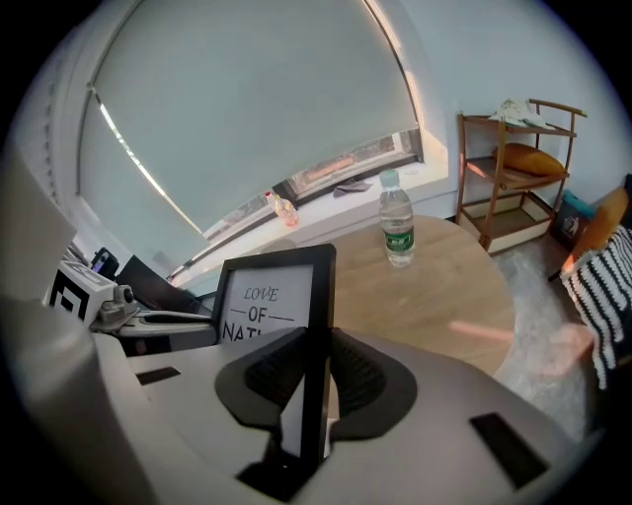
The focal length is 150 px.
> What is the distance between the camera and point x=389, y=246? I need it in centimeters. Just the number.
35
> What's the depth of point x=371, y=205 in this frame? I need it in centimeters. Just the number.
81
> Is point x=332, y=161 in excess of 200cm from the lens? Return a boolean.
False
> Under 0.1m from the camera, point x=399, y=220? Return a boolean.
False
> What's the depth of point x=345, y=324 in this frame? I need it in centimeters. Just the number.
34
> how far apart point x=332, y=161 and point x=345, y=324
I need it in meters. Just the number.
1.11
